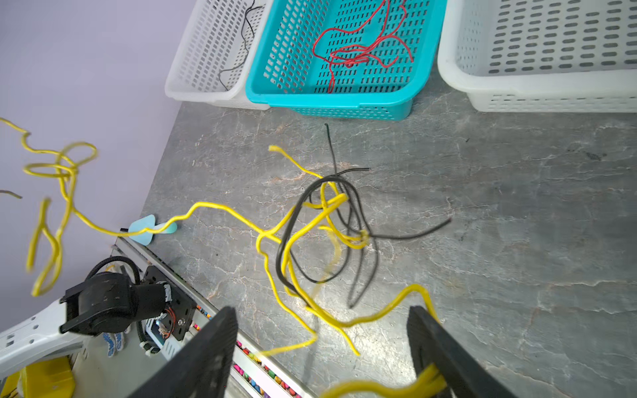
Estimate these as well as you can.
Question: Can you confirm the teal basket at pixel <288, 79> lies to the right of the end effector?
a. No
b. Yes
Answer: a

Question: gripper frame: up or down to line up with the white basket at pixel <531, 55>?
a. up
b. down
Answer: a

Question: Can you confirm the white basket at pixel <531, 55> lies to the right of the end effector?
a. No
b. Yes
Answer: b

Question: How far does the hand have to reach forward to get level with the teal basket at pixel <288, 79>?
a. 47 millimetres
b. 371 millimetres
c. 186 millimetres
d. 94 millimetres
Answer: b

